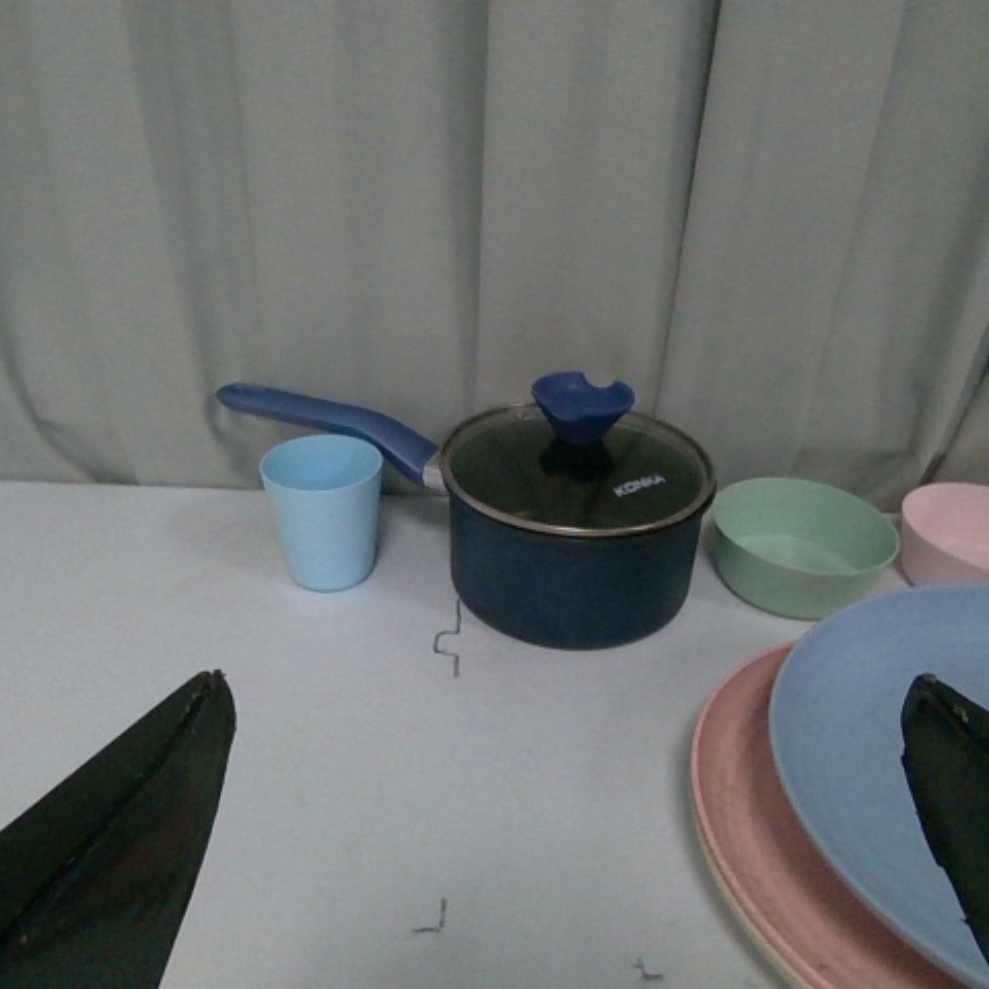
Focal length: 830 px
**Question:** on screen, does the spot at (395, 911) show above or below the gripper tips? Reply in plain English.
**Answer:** The spot at (395, 911) appears below the gripper tips in the picture.

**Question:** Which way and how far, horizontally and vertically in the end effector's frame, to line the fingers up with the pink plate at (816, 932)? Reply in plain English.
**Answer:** You'd move 5.2 inches to the right and 9.9 inches down.

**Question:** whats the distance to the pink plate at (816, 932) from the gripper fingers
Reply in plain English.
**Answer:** It's 12.2 inches.

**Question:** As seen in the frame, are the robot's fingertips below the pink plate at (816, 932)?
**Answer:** No.

